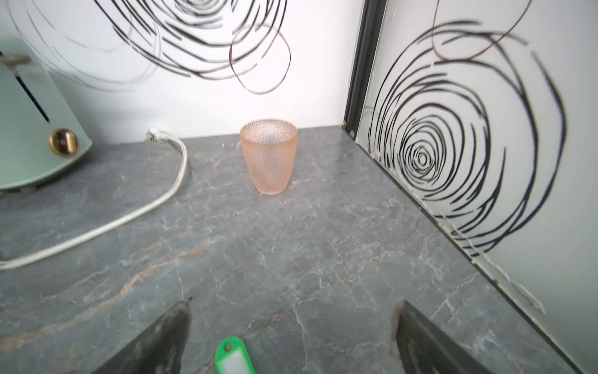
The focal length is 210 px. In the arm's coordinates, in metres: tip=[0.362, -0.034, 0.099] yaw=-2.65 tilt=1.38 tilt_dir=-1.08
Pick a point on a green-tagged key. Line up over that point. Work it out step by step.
Green-tagged key: at (235, 356)
Going straight down, the gripper lands at: (295, 371)
Offset right in the image ≈ -0.045 m
Offset up in the image ≈ 0.006 m
Image right, in the arm's axes = (cos(yaw), sin(yaw)) = (cos(-2.65), sin(-2.65)) = (-0.882, -0.472)
Image up, in the arm's axes = (-sin(yaw), cos(yaw)) = (0.472, -0.882)
Move = offset right × image right + offset up × image up = -0.045 × (-0.882, -0.472) + 0.006 × (0.472, -0.882) = (0.043, 0.016) m
New position = tip + move = (0.362, -0.034) + (0.043, 0.016) = (0.405, -0.018) m
Distance to move = √(0.043² + 0.016²) = 0.046 m
Lined up before moving (within 0.02 m)? 0.046 ≥ 0.02, so no
